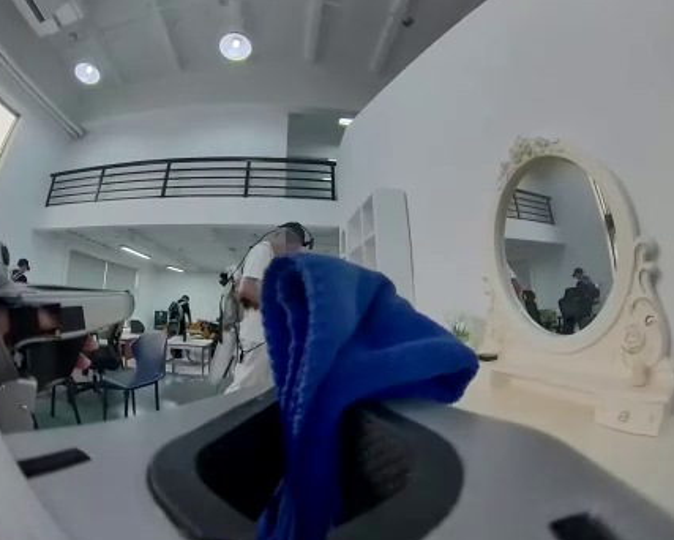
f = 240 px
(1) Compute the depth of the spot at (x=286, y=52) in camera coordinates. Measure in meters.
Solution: ~3.68 m.
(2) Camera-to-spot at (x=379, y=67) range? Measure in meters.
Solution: ~4.04 m.
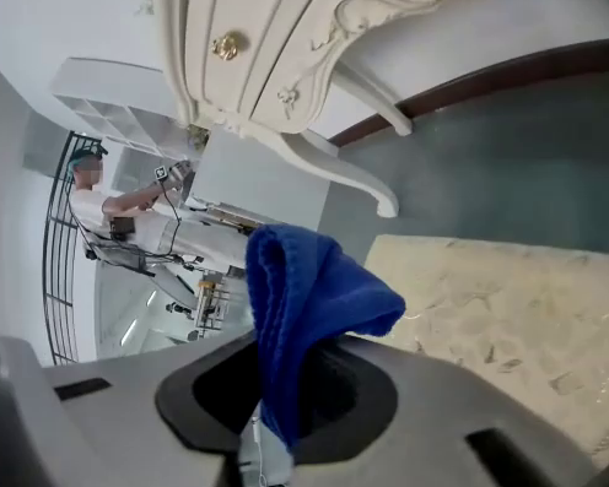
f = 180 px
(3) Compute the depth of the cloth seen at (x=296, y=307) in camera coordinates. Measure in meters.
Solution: ~0.08 m.
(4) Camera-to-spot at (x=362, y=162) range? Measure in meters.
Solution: ~0.92 m.
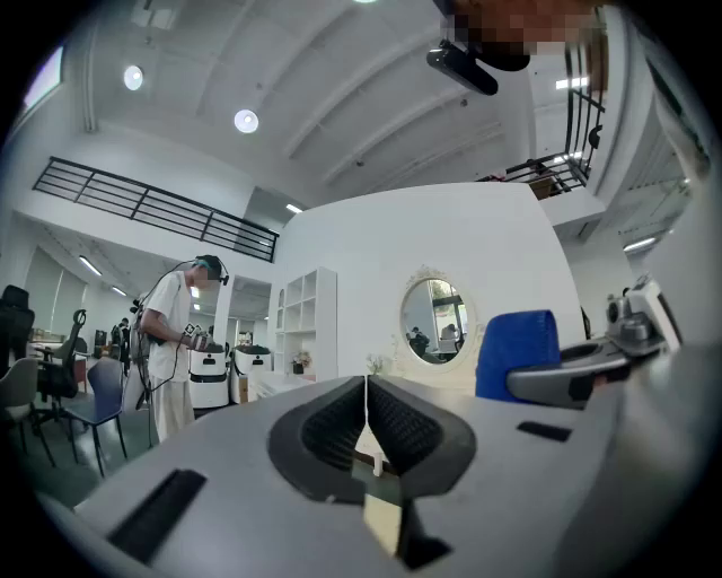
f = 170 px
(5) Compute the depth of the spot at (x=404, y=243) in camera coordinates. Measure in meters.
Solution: ~1.33 m.
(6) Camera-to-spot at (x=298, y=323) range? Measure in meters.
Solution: ~2.10 m.
